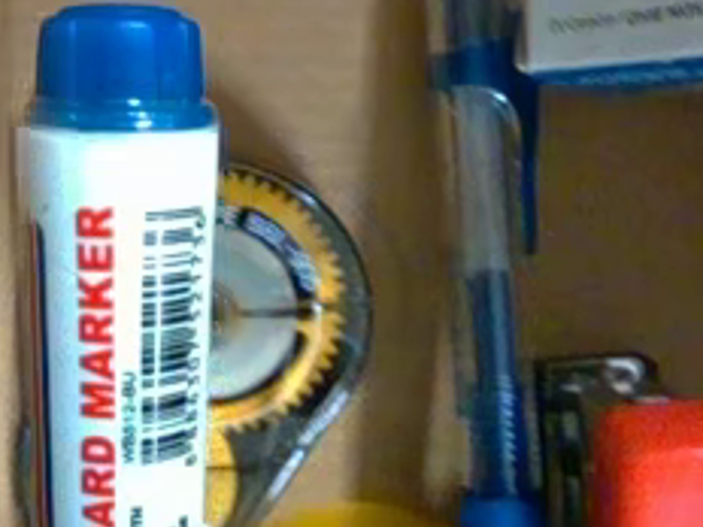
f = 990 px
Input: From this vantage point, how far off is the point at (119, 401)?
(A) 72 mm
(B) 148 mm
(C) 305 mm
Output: A
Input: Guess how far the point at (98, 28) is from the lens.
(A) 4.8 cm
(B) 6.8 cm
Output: B
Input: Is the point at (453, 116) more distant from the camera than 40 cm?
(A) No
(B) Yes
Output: A
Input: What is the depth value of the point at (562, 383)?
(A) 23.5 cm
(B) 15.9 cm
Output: B
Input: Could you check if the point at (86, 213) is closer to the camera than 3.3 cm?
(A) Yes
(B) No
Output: B
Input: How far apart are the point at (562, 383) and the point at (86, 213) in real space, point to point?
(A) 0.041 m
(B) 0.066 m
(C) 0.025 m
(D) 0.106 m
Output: D
